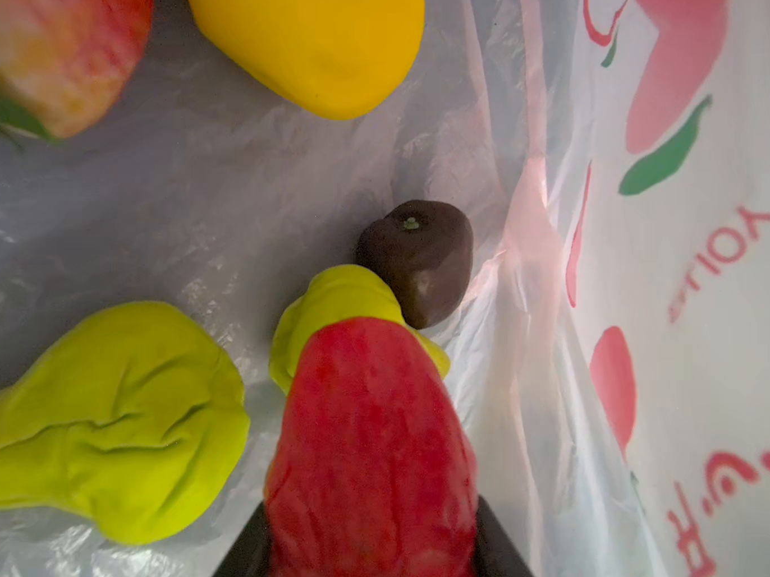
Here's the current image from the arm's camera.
**So in this frame, is the dark avocado off to the right or the left of the gripper?**
right

**To get to the wrinkled red fruit @ (370, 439) in this view, which way must the apple slide, left or right?**
right

**On screen, must the wrinkled red fruit @ (370, 439) move down or up to reach the apple?**
up

**Pretend the robot grabs the green pear and brings it to the dark avocado. Does the gripper carry it left or right in the frame?**
right

**With respect to the camera, is the dark avocado moved farther or closer when it's brought to the wrinkled red fruit @ (370, 439)?**
closer

**Left or right: which way does the lemon travel to reach the green pear in this shot?**
left

**To reach the dark avocado, which vertical direction in the picture must the lemon travel?**
down

